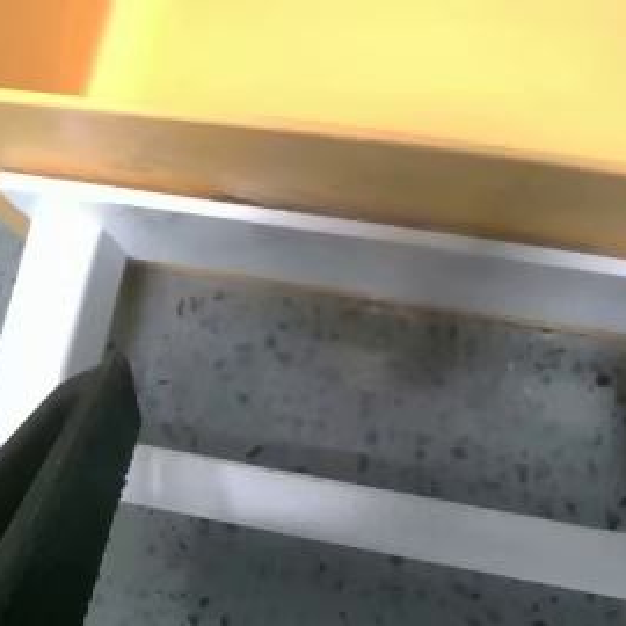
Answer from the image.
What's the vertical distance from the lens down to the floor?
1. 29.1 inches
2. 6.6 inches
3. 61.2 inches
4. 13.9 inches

2. 6.6 inches

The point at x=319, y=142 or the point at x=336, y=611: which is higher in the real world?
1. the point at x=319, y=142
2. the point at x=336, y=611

1. the point at x=319, y=142

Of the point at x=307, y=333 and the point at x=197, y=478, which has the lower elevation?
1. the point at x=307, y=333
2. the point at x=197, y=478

1. the point at x=307, y=333

